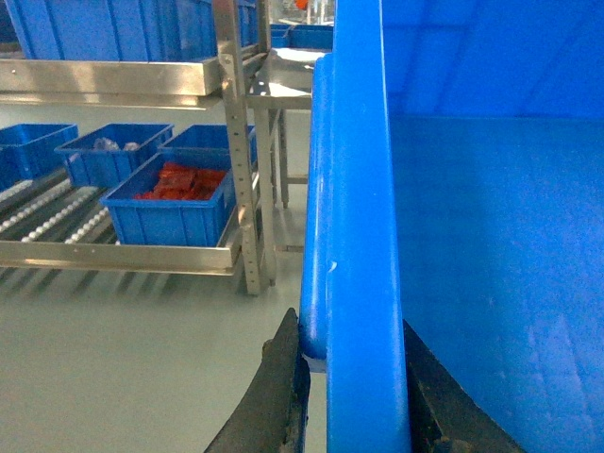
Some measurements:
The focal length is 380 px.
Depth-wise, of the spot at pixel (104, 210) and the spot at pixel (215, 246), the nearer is the spot at pixel (215, 246).
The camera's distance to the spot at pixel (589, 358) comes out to 22 centimetres.
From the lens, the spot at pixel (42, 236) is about 126 centimetres away.
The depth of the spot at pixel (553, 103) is 28 centimetres.
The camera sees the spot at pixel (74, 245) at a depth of 115 centimetres.
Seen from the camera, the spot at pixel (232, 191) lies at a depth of 131 centimetres.
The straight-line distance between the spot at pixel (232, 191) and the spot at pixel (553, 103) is 113 centimetres.
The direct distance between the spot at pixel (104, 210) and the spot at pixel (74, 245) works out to 28 centimetres.
